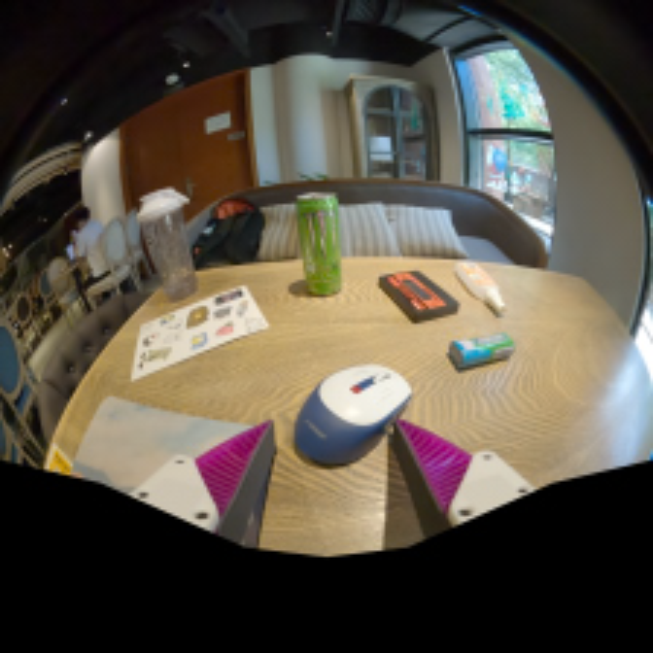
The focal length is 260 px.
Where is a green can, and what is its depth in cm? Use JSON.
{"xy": [319, 220], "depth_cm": 32.1}
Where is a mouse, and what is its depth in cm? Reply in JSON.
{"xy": [351, 409], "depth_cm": 18.3}
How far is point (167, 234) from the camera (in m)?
0.360
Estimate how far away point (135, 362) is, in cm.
29.4
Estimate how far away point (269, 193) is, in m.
1.339
